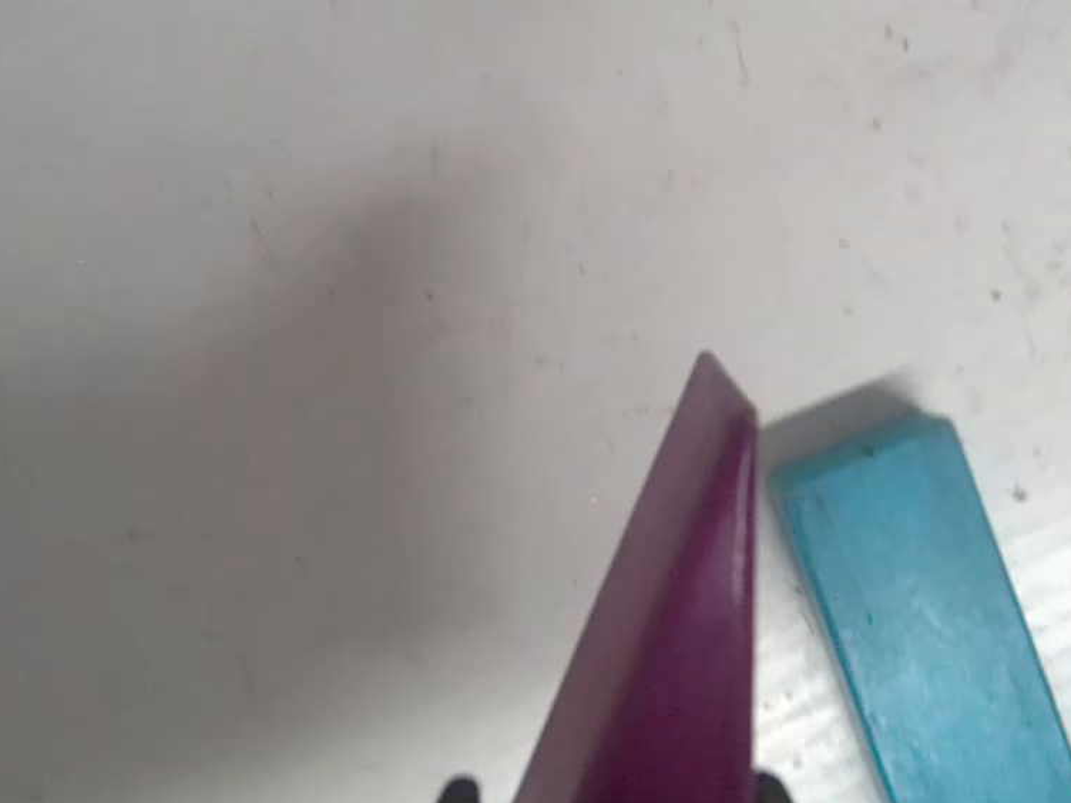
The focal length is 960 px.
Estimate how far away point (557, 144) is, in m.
0.17
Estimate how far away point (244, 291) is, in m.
0.17
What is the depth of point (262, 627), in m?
0.16
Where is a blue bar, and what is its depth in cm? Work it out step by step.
Location: (882, 504)
Opposite edges: (879, 769), (1054, 705)
Span in pixels = √((1054 − 879)² + (769 − 705)²) = 186 px
Real span ≈ 2.9 cm
Distance from the camera = focal length × real span ÷ span in pixels = 960 × 2.9 ÷ 186 = 15.0 cm
